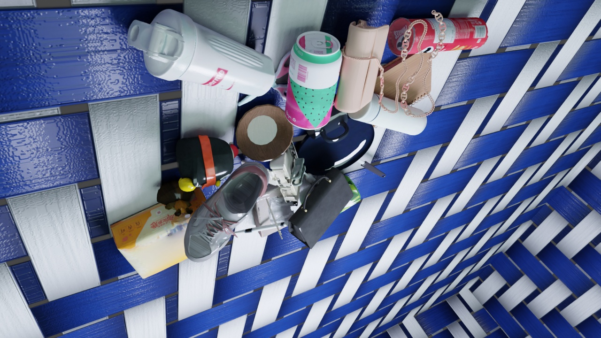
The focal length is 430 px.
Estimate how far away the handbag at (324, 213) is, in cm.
101.0
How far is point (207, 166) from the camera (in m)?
0.75
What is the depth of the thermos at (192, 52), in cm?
65.0
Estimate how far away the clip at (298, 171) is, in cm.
92.4
